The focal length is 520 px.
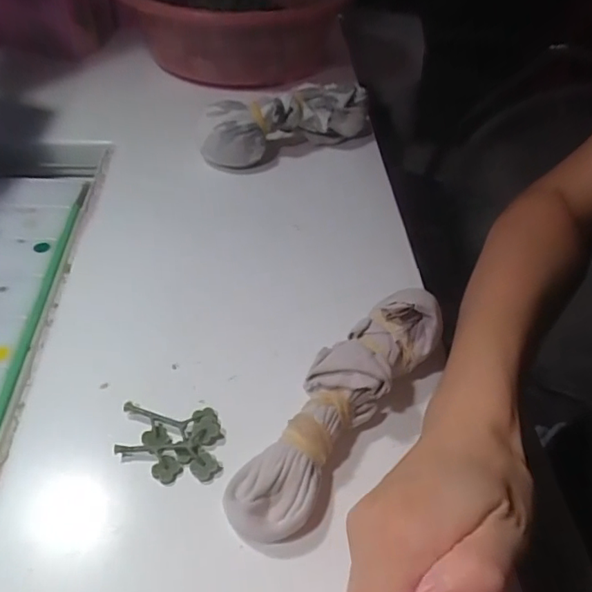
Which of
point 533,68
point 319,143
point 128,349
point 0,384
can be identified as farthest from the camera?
point 533,68

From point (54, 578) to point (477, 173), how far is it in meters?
0.95

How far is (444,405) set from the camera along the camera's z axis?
25.4cm

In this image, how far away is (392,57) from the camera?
29.23 inches

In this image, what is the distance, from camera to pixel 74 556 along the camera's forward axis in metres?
0.67

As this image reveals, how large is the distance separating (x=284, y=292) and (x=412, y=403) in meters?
0.35

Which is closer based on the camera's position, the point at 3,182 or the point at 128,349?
the point at 3,182

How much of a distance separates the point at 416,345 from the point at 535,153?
85.7 cm

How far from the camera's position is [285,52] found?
0.55 metres

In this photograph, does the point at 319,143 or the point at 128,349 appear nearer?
the point at 319,143

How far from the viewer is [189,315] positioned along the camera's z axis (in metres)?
0.64

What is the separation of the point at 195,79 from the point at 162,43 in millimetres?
47

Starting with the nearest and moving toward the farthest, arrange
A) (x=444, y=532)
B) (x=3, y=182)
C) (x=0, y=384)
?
(x=444, y=532), (x=0, y=384), (x=3, y=182)

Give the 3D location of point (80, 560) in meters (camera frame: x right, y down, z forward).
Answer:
(-0.275, 0.338, 0.669)

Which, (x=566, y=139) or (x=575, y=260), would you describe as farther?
(x=566, y=139)

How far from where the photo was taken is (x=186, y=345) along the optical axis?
0.66 metres

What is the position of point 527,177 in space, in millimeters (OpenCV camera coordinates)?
(454, -233, 1029)

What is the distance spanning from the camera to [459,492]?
19.4cm

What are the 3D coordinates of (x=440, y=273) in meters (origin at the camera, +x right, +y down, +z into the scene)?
(0.295, -0.047, 1.074)

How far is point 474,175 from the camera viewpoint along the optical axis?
1.02m

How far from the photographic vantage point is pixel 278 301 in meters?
0.65

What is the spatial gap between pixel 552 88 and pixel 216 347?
0.78m

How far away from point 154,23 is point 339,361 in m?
0.41
